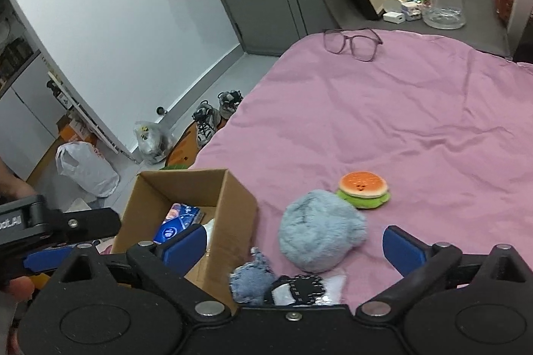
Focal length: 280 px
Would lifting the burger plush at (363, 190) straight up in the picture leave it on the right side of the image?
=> yes
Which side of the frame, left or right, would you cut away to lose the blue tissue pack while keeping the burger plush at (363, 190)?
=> left
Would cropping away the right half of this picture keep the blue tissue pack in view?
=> yes
